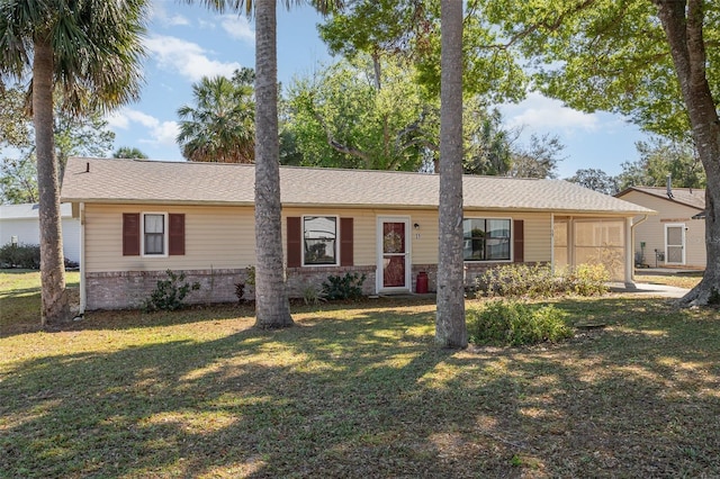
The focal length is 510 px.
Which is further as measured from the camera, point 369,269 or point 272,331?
point 369,269

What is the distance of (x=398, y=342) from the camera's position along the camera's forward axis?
7.60 meters

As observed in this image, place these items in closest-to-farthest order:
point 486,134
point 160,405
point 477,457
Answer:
point 477,457
point 160,405
point 486,134

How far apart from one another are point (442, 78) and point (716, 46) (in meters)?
8.88

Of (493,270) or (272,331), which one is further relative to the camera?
(493,270)

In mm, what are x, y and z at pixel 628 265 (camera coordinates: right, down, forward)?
(8392, 827, 15961)

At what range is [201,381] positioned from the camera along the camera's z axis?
556 cm

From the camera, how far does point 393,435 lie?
395 centimetres

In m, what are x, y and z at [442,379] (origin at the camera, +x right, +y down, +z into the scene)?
(0.88, 1.49, 5.44)

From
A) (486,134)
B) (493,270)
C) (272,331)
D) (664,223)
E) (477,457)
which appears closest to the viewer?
(477,457)

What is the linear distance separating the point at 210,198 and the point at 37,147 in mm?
3699

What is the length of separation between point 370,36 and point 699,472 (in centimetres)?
1082

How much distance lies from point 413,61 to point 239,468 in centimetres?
1133

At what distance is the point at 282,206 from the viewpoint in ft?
41.4

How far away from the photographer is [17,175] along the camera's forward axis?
134ft

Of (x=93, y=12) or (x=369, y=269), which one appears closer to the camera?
(x=93, y=12)

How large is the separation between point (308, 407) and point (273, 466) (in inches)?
47.6

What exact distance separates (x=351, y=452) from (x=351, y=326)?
551cm

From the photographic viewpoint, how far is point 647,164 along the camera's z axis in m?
47.6

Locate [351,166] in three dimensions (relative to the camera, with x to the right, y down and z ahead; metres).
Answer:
(-0.48, -4.09, 28.77)

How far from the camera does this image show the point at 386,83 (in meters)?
28.2

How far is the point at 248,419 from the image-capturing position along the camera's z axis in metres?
4.35

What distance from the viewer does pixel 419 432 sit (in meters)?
4.01
